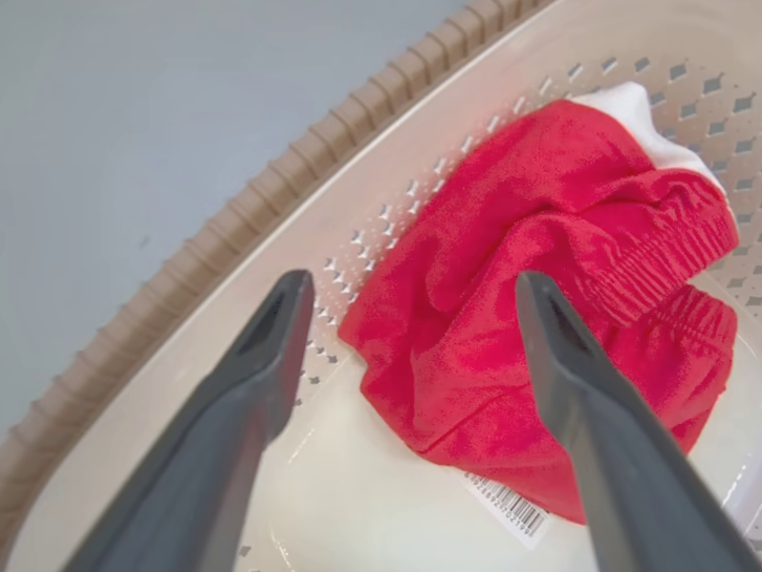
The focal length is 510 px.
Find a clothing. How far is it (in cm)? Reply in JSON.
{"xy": [566, 245], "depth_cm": 15.2}
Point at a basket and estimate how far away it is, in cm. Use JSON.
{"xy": [357, 124], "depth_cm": 12.0}
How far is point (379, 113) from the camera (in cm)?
12.4
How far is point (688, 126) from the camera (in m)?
0.185
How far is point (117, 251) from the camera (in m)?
0.270
